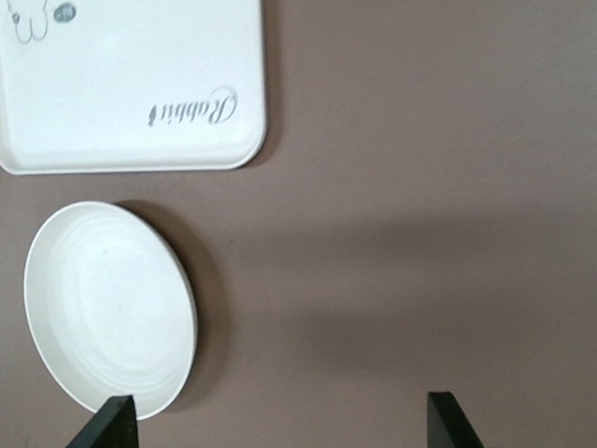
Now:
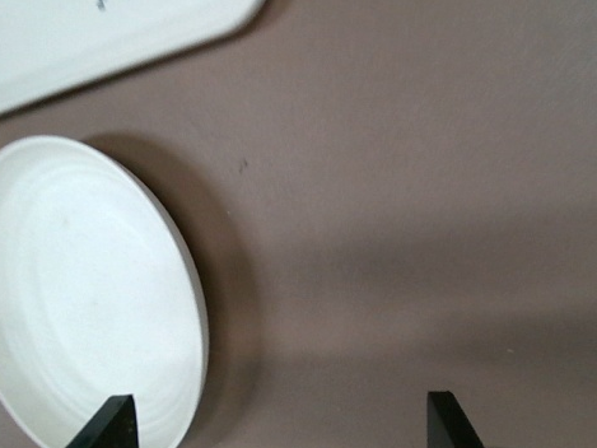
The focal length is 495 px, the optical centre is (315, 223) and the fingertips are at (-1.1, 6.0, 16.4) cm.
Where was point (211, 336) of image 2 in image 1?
[199, 337]
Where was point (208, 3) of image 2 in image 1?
[221, 143]
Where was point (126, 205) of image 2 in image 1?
[150, 249]
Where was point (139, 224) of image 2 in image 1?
[157, 262]
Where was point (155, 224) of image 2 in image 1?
[169, 264]
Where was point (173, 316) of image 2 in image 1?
[174, 321]
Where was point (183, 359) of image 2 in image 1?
[178, 350]
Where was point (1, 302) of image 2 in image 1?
[50, 299]
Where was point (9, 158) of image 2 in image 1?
[72, 209]
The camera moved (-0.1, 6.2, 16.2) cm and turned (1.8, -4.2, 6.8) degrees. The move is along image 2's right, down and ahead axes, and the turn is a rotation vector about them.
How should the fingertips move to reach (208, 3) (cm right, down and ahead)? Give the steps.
In image 1: (221, 143)
Lens distortion: small
With the camera's turn undone = (221, 143) rotated by (-1.8, 4.2, -6.8) degrees = (251, 169)
Parallax in y = 169 - 3 = 166 px
Pixels from centre = 169 - 223 = -54 px
Depth = (focal length * move down - pixels from centre * move ahead) / parallax = (495 * 6.2 - (-54) * 16.2) / 166 = (3069 - (-874.8)) / 166 = 3943.8 / 166 = 23.8 cm
Right of the camera: about -5.2 cm
Down from the camera: about -10.7 cm
Offset = (right, down, depth) - fingertips = (-5.2, -10.7, 23.8) - (-1.1, 6.0, 16.4) = (-4.1, -16.7, 7.4) cm
Would the fingertips close on that exact spot? no
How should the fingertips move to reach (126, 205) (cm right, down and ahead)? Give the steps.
In image 1: (150, 249)
Lens distortion: small
With the camera's turn undone = (150, 249) rotated by (-1.8, 4.2, -6.8) degrees = (194, 281)
Parallax in y = 281 - 205 = 76 px
Pixels from centre = 281 - 223 = 58 px
Depth = (focal length * move down - pixels from centre * move ahead) / parallax = (495 * 6.2 - 58 * 16.2) / 76 = (3069 - 939.6) / 76 = 2129.4 / 76 = 28.0 cm
Right of the camera = (x - centre x) * depth / focal length = (126 - 315) * 28.0 / 495 = -10.7 cm
Down from the camera = (y - centre y) * depth / focal length = (205 - 223) * 28.0 / 495 = -1.0 cm
Offset = (right, down, depth) - fingertips = (-10.7, -1.0, 28.0) - (-1.1, 6.0, 16.4) = (-9.6, -7.0, 11.6) cm
Would the fingertips close on that exact spot? no
